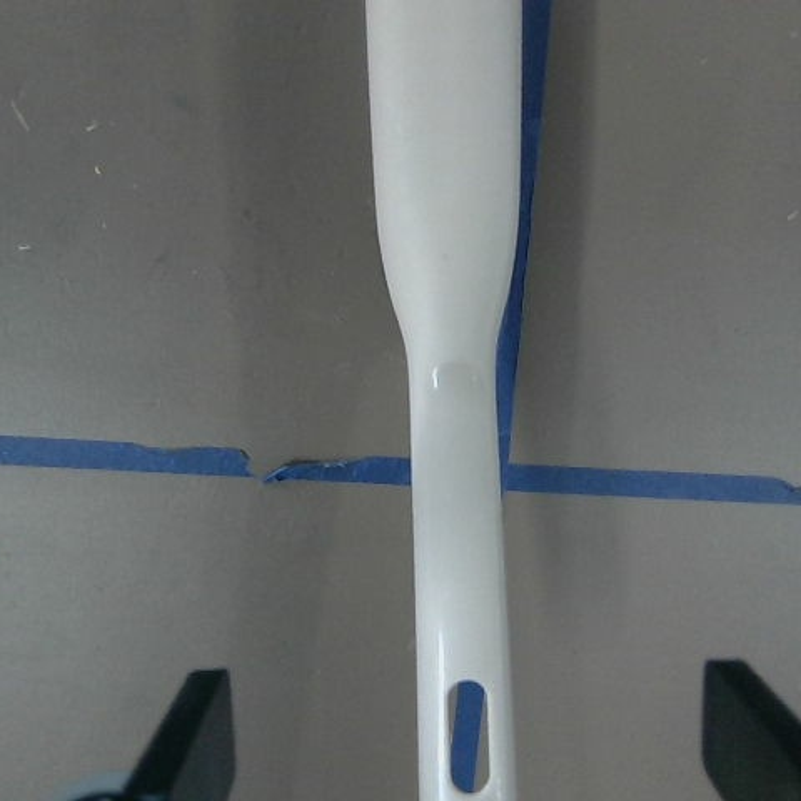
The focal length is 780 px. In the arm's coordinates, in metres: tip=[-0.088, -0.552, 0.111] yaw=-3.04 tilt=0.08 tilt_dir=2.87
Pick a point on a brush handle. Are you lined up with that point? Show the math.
Brush handle: at (443, 57)
Going straight down, the gripper lands at: (444, 622)
Gap right in the image ≈ 0.004 m
Gap up in the image ≈ 0.138 m
Image right, in the arm's axes = (cos(yaw), sin(yaw)) = (cos(-3.04), sin(-3.04)) = (-0.995, -0.101)
Image up, in the arm's axes = (-sin(yaw), cos(yaw)) = (0.101, -0.995)
Move = gap right × image right + gap up × image up = 0.004 × (-0.995, -0.101) + 0.138 × (0.101, -0.995) = (0.010, -0.138) m
Target = tip + move = (-0.088, -0.552) + (0.010, -0.138) = (-0.078, -0.690) m
Distance to move = √(0.010² + (-0.138)²) = 0.138 m
Lined up (within 0.02 m)? 0.138 ≥ 0.02, so no
